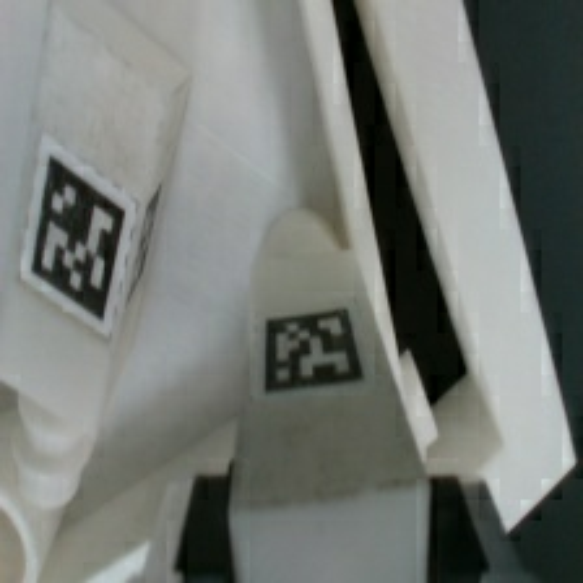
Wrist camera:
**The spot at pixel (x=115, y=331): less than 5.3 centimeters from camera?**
no

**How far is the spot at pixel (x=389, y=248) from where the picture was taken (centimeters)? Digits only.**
14.6

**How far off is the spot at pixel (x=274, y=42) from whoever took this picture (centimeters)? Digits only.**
13.2

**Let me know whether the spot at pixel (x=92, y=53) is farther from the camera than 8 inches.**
no

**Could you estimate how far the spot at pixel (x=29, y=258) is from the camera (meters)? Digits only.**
0.115

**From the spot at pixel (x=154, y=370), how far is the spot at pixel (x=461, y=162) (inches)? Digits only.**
4.4

